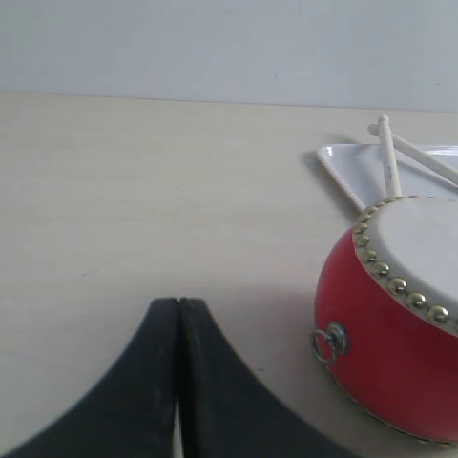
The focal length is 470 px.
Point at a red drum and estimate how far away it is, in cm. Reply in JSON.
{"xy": [399, 338], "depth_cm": 24.5}
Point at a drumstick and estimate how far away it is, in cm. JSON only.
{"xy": [426, 159], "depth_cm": 55.2}
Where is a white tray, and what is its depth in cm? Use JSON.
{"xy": [354, 164], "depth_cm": 55.9}
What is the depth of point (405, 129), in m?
0.661
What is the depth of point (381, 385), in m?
0.261
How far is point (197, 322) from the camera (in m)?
0.101
